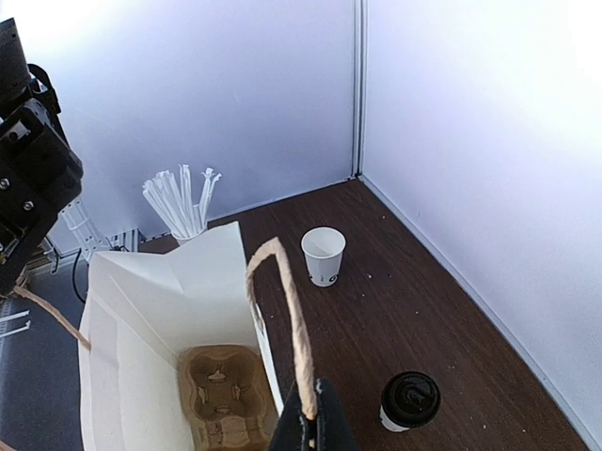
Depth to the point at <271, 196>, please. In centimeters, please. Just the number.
99.4
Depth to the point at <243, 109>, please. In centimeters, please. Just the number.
78.3
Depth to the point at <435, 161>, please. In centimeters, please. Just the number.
69.0
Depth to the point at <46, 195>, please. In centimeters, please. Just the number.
15.1
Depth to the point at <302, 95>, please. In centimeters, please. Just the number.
82.6
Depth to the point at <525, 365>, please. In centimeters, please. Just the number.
50.3
